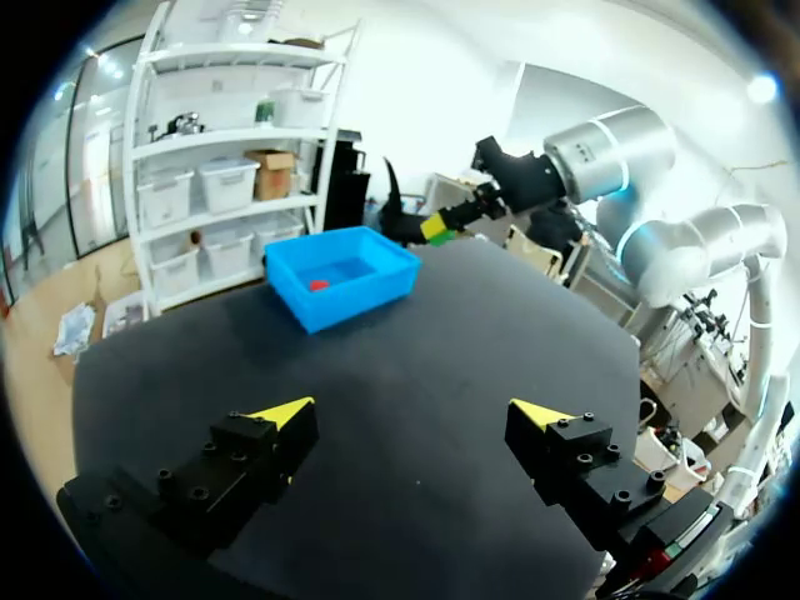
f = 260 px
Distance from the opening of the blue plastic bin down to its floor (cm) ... 6.7
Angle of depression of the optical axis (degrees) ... 34
